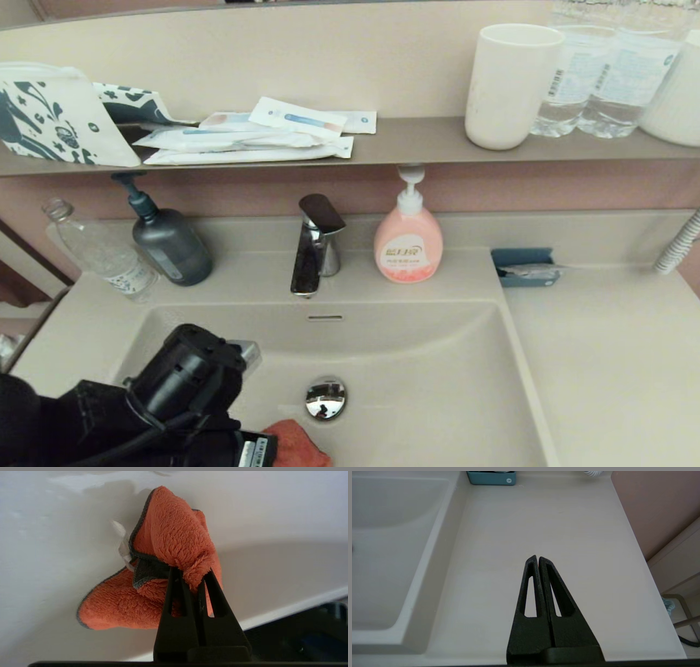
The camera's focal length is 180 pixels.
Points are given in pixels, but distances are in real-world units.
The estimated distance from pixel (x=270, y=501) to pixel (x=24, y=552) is 350 mm.
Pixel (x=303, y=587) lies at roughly 231 mm from the camera.
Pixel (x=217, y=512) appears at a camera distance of 258 mm.
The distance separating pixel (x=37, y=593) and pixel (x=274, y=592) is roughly 317 mm.
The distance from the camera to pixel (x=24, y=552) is 217 mm.
